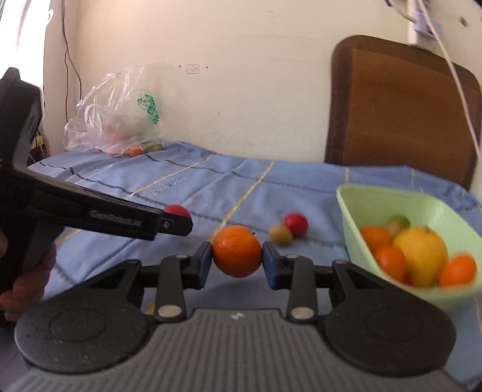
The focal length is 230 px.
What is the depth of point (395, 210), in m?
0.23
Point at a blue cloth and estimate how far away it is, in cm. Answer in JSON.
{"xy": [198, 178], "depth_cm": 39.4}
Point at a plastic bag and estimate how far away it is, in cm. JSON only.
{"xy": [117, 116], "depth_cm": 47.6}
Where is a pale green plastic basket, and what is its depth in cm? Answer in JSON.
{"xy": [365, 206], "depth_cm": 23.9}
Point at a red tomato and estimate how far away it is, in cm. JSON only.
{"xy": [295, 221], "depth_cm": 23.3}
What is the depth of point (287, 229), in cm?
22.3
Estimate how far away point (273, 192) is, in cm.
34.9
